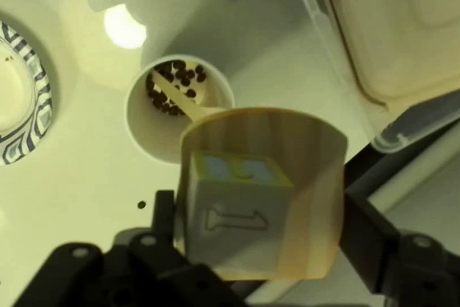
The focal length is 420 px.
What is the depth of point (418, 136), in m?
0.331
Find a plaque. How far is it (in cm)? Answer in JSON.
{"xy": [319, 193], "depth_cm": 15.9}
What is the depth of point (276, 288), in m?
0.547
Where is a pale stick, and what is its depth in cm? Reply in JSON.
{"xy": [173, 91], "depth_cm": 39.8}
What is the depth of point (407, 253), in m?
0.115
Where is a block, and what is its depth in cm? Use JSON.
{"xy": [238, 225], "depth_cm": 13.9}
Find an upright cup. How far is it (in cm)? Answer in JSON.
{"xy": [154, 131], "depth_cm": 37.7}
